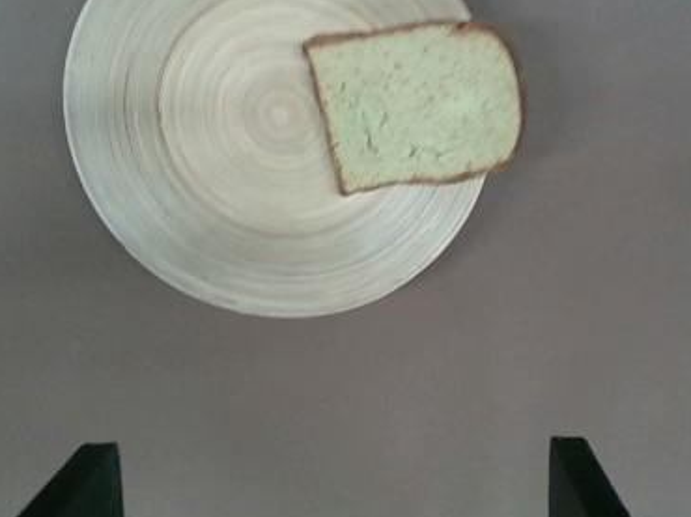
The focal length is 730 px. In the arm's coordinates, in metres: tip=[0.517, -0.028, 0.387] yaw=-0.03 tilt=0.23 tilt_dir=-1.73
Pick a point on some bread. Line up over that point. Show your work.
Bread: pixel (417, 107)
Going straight down, the gripper lands at: (383, 108)
Gap right in the picture ~ 0.023 m
Gap up in the picture ~ 0.002 m
Picture right, in the arm's axes = (cos(yaw), sin(yaw)) = (cos(-0.03), sin(-0.03)) = (1.000, -0.030)
Picture up, in the arm's axes = (-sin(yaw), cos(yaw)) = (0.030, 1.000)
Move = gap right * picture right + gap up * picture up = 0.023 * (1.000, -0.030) + 0.002 * (0.030, 1.000) = (0.023, 0.001) m
New position = tip + move = (0.517, -0.028) + (0.023, 0.001) = (0.540, -0.027) m
Distance to move = sqrt(0.023**2 + 0.001**2) = 0.023 m
Lined up to begin with (within 0.02 m)? 0.023 >= 0.02, so no
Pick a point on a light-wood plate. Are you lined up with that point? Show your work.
Light-wood plate: pixel (213, 116)
Going straight down, the gripper lands at: (383, 108)
Gap right in the picture ~ -0.127 m
Gap up in the picture ~ -0.012 m
Picture right, in the arm's axes = (cos(yaw), sin(yaw)) = (cos(-0.03), sin(-0.03)) = (1.000, -0.030)
Picture up, in the arm's axes = (-sin(yaw), cos(yaw)) = (0.030, 1.000)
Move = gap right * picture right + gap up * picture up = -0.127 * (1.000, -0.030) + (-0.012) * (0.030, 1.000) = (-0.127, -0.008) m
New position = tip + move = (0.517, -0.028) + (-0.127, -0.008) = (0.390, -0.036) m
Distance to move = sqrt((-0.127)**2 + (-0.008)**2) = 0.127 m
Lined up (within 0.02 m)? 0.127 >= 0.02, so no
